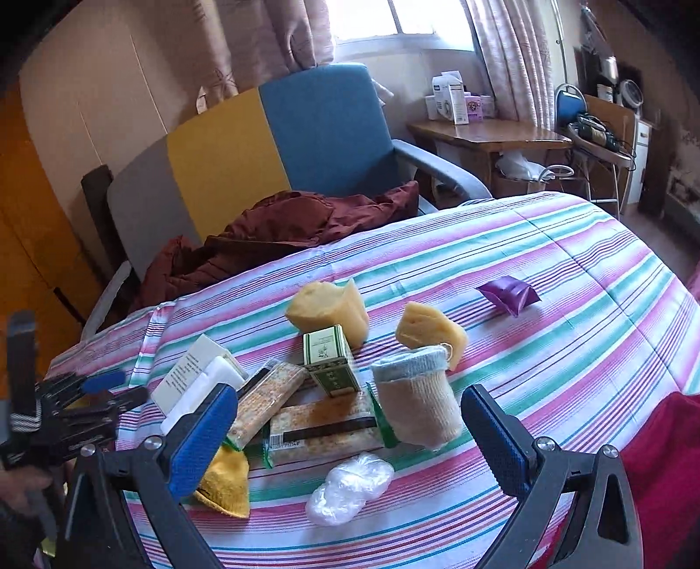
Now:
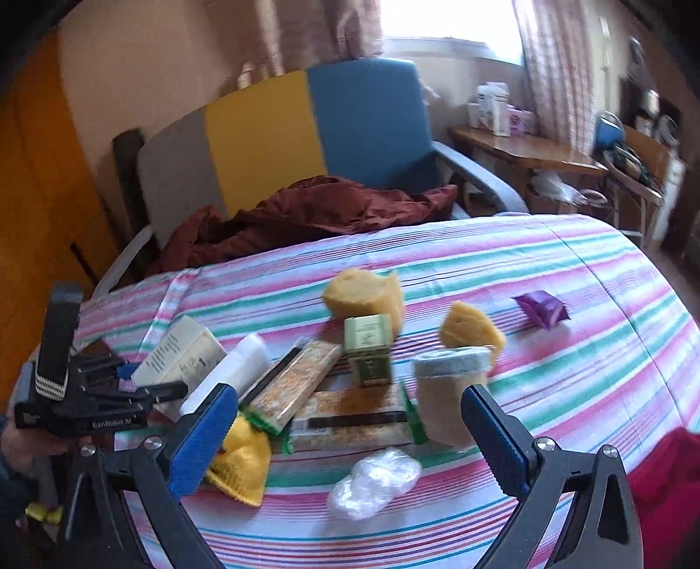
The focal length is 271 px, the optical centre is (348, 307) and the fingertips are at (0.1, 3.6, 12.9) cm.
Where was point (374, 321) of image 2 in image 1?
[328, 334]
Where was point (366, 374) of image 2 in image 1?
[331, 385]
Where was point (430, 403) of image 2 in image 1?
[393, 407]
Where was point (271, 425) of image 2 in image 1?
[234, 443]
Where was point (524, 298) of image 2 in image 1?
[487, 287]
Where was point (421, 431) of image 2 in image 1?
[391, 435]
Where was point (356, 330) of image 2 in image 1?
[312, 345]
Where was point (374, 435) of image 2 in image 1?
[346, 442]
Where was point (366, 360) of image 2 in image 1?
[326, 372]
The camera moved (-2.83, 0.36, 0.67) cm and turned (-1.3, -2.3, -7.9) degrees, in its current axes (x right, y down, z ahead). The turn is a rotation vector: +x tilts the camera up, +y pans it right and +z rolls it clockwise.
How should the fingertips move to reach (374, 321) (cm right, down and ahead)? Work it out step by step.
Match in image 1: (328, 334)
Lens distortion: small
Corrected for the turn = (328, 334) rotated by (1.3, 2.3, 7.9) degrees = (336, 326)
Shift in x = 336 − 374 = -38 px
Pixels from centre = 336 − 348 = -12 px
Depth = (focal length × move right − pixels from centre × move ahead) / shift = (271 × (-2.83) − (-12) × 0.67) / (-38) = (-766.93 − (-8.04)) / (-38) = -758.89 / (-38) = 20.0 cm
Right of the camera = (x − centre x) × depth / focal length = (374 − 348) × 20.0 / 271 = 1.9 cm
Down from the camera = (y − centre y) × depth / focal length = (321 − 307) × 20.0 / 271 = 1.0 cm
Offset = (right, down, depth) − fingertips = (1.9, 1.0, 20.0) − (0.1, 3.6, 12.9) = (1.8, -2.6, 7.1) cm
Between the fingers? no
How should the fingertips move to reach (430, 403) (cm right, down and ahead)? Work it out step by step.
Match in image 1: (393, 407)
Lens distortion: too large to triangulate
Depth by eye ≈ 17.3 cm
Right of the camera ≈ 5.7 cm
Down from the camera ≈ 6.7 cm
Offset = (right, down, depth) − fingertips = (5.7, 6.7, 17.3) − (0.1, 3.6, 12.9) = (5.6, 3.1, 4.4) cm
Between the fingers? no
